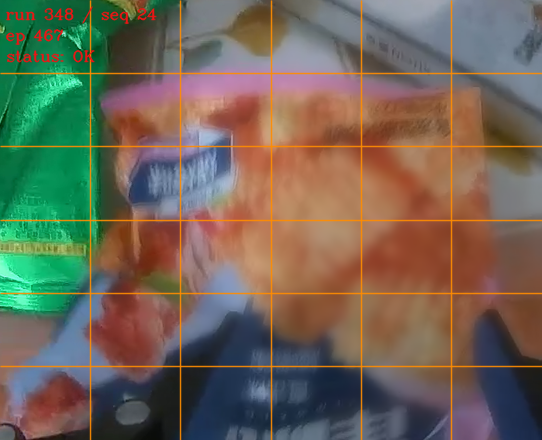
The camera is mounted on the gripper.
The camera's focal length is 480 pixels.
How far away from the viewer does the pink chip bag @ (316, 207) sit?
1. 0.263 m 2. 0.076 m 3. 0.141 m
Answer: 3
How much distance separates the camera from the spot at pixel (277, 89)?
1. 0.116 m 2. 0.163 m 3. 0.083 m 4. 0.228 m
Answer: 2
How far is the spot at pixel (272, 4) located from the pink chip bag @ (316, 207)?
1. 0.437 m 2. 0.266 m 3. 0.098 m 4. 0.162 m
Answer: 4
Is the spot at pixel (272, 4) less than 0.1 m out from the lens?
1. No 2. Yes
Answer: 1
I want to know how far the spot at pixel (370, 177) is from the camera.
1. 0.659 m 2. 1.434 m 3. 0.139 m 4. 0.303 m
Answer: 3
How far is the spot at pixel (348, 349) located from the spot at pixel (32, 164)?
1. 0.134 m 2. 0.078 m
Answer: 1
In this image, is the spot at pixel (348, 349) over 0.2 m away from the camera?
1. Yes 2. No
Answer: 2
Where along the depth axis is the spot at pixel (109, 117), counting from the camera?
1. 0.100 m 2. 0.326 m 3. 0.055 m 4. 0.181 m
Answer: 4
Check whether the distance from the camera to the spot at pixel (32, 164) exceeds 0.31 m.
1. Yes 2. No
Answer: 2
